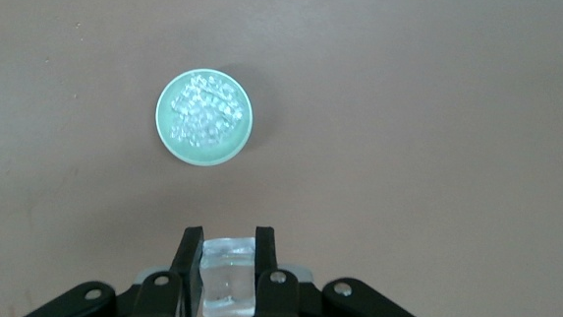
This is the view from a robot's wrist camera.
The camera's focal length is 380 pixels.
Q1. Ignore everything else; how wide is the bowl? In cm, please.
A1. 13.6 centimeters

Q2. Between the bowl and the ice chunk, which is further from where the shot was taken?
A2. The bowl

